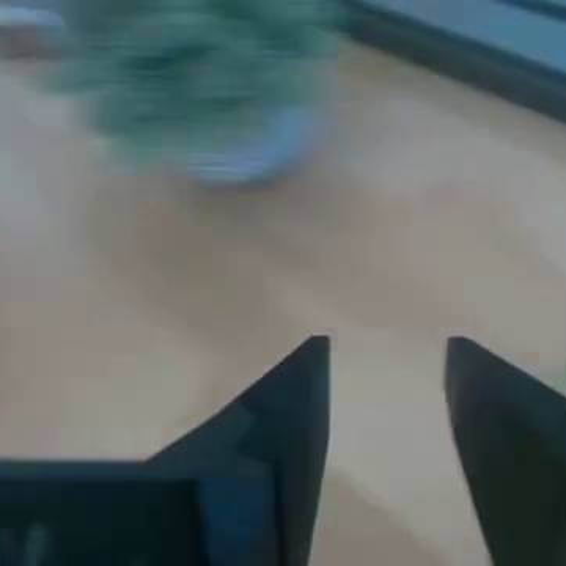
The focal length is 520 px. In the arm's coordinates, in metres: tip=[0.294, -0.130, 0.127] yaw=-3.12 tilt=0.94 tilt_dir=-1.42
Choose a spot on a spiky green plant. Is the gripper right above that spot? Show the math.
Spiky green plant: at (183, 68)
Where the gripper would land: (421, 494)
Error right in the image ≈ -0.086 m
Error up in the image ≈ 0.162 m
Image right, in the arm's axes = (cos(yaw), sin(yaw)) = (cos(-3.12), sin(-3.12)) = (-1.000, -0.022)
Image up, in the arm's axes = (-sin(yaw), cos(yaw)) = (0.022, -1.000)
Move = error right × image right + error up × image up = -0.086 × (-1.000, -0.022) + 0.162 × (0.022, -1.000) = (0.090, -0.160) m
Goal = tip + move = (0.294, -0.130) + (0.090, -0.160) = (0.384, -0.290) m
Distance to move = √(0.090² + (-0.160)²) = 0.184 m
Lined up (within 0.02 m)? 0.184 ≥ 0.02, so no
